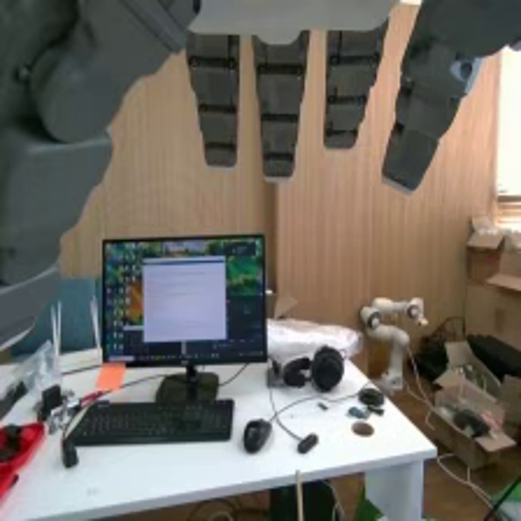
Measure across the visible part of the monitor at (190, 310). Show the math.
True span ≈ 52.3 cm
Endpoints: (102, 313), (262, 309)
Apparent span = sqrt((262 - 102)^2 + (313 - 309)^2) = 160 px
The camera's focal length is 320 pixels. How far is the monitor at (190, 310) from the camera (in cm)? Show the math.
Depth = focal length * true span / apparent span = 320 * 52.3 / 160 = 104.6 cm
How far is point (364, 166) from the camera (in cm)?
278.0
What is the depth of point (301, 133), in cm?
265.6
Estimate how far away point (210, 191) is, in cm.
270.6
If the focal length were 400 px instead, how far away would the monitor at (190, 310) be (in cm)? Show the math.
Depth = focal length * true span / apparent span = 400 * 52.3 / 160 = 130.8 cm
